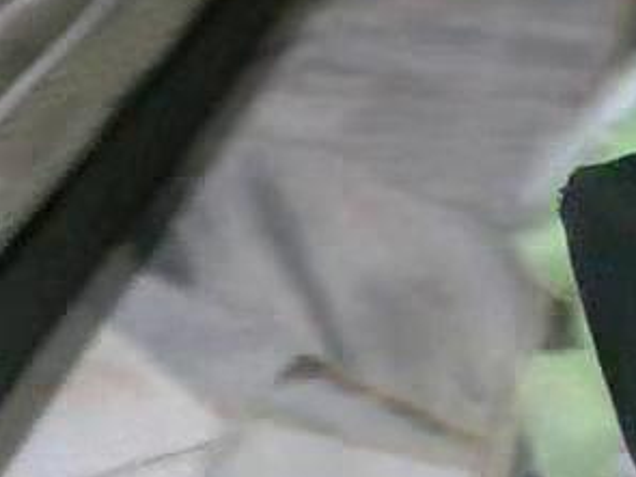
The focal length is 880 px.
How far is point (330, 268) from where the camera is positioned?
103.1 cm

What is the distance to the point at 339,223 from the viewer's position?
106.9 cm

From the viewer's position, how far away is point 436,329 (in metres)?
0.998

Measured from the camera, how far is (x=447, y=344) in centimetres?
98.9

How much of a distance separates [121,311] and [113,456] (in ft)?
0.524

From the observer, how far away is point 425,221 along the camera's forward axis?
108.1 cm

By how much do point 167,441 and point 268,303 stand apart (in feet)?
0.620

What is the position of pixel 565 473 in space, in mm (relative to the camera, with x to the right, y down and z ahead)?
(174, 166, 685)

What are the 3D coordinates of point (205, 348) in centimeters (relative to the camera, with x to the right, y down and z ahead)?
(-12.2, 11.8, 96.0)

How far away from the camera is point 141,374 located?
935 millimetres

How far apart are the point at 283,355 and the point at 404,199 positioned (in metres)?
0.258

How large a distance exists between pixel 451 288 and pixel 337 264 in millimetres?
129

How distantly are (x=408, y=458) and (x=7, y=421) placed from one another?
0.403 meters

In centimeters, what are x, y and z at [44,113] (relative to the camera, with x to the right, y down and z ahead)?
(-24.0, -10.8, 74.5)

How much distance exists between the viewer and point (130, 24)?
83.4 centimetres

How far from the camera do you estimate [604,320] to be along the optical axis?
10.1cm

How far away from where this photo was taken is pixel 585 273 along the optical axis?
0.105 m
